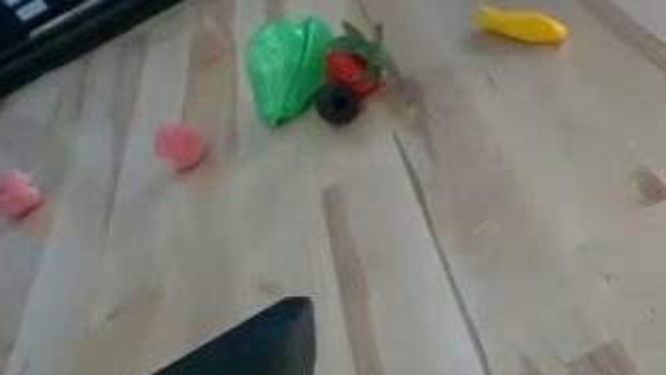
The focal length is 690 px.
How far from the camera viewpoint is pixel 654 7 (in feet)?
1.06

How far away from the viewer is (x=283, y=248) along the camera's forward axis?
332 mm

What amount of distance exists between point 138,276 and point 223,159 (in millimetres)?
87

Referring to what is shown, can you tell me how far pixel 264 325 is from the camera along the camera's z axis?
0.10 metres

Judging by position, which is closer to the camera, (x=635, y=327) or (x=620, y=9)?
(x=635, y=327)

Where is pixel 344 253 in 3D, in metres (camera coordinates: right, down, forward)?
(0.006, 0.029, 0.308)

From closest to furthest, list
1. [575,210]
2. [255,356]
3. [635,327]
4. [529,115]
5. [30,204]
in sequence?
[255,356] < [635,327] < [575,210] < [529,115] < [30,204]

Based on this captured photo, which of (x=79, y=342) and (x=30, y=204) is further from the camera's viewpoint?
(x=30, y=204)

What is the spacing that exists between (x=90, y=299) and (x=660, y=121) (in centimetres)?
29.6

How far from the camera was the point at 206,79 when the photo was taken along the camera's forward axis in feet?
1.75

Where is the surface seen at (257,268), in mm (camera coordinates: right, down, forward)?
(-33, 38, 332)

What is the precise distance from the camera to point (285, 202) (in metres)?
0.36

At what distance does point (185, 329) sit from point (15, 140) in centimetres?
37.7

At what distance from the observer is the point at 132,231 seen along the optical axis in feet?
1.37

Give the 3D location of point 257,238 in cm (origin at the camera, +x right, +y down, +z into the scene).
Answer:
(-3.5, 2.5, 35.0)

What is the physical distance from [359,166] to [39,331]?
0.614 ft

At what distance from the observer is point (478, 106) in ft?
1.10

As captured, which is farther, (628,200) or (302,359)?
(628,200)

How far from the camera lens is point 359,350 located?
0.856 feet

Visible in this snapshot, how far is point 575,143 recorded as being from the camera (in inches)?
11.05

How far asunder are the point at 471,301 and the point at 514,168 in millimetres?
70

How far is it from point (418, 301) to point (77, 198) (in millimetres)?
300

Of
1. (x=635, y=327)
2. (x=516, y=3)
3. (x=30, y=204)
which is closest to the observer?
(x=635, y=327)
